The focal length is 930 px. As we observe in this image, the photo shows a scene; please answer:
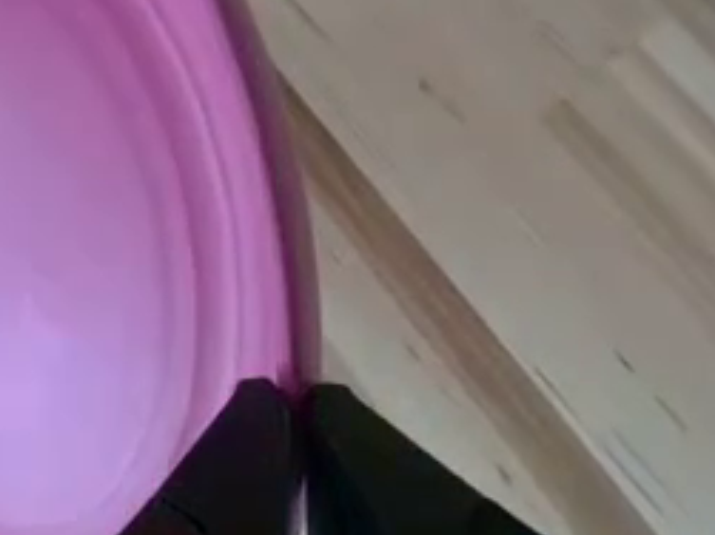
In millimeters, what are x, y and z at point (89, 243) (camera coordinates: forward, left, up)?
(141, 42, 4)

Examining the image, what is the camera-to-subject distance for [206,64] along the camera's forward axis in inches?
4.53

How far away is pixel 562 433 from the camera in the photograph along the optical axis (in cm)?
27.0

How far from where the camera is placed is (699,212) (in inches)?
9.59

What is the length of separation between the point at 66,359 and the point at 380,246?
146 millimetres

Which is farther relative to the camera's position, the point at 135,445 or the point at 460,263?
the point at 460,263

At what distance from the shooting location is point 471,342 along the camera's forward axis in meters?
0.275

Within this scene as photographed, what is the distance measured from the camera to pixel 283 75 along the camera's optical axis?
0.285 m

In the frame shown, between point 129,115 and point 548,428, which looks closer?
point 129,115

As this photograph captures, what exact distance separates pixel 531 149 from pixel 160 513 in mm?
202

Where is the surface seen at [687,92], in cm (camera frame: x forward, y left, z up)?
(23.9, -7.9, 4.3)

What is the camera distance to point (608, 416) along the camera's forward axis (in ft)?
0.864

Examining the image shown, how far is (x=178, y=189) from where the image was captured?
127 millimetres

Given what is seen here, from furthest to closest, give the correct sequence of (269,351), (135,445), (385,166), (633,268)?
(385,166), (633,268), (135,445), (269,351)

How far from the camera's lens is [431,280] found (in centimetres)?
27.6

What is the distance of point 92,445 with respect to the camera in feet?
0.475

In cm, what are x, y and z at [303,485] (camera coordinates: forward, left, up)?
(9.4, 0.6, -2.2)

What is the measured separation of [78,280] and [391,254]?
0.147m

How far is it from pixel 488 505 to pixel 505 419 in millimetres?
203

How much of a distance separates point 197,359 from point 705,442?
17.0 cm

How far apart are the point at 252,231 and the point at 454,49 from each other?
6.32 inches

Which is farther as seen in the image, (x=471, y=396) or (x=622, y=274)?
(x=471, y=396)

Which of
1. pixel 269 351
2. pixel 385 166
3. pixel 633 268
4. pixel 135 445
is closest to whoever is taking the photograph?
pixel 269 351
